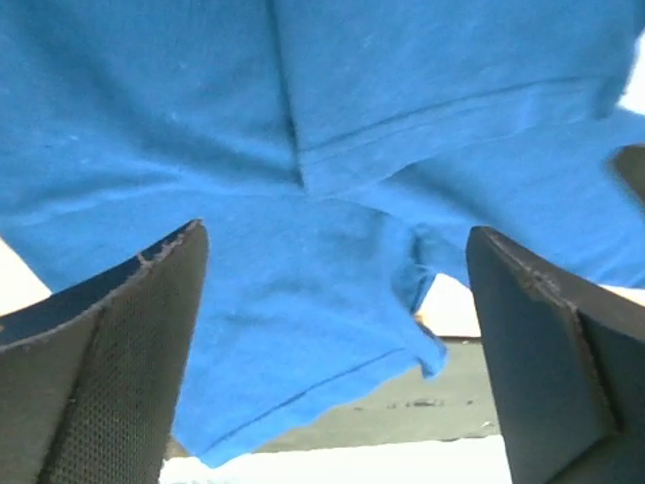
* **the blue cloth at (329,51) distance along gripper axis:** 8.1 centimetres
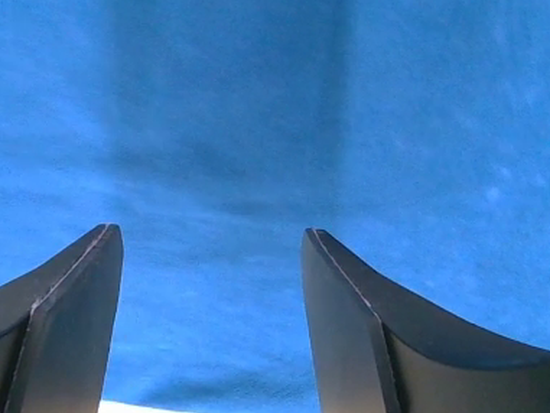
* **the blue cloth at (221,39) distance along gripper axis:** 4.1 centimetres
